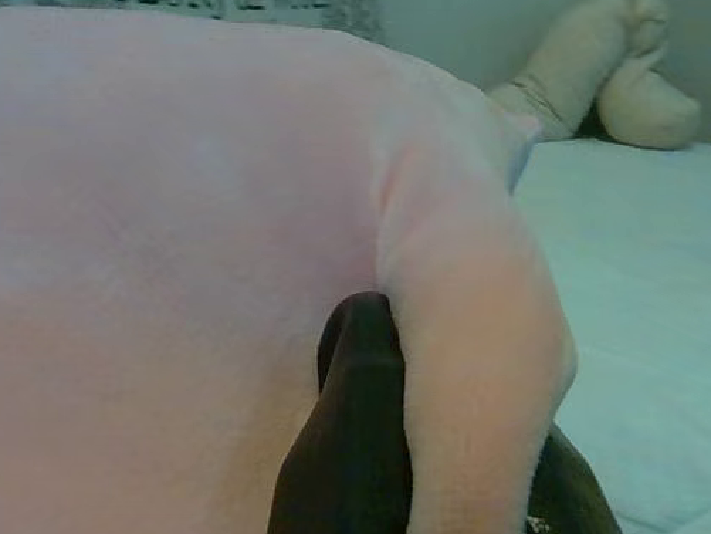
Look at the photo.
(1) How much distance lies between the spot at (217, 137) and the cream plush toy at (608, 73), point to point (centimeters)?
Solution: 124.6 centimetres.
(2) Distance of the spot at (683, 509) relative to the spot at (149, 88) (centimeters)?
Solution: 36.4 centimetres.
(3) From this vantage point, how far off is the spot at (483, 333) (centimeters)?
Solution: 6.7 centimetres.
(4) how far away is the cream plush toy at (608, 73) from the camera in this shot
Give it in centimeters.
Solution: 117.5 centimetres.
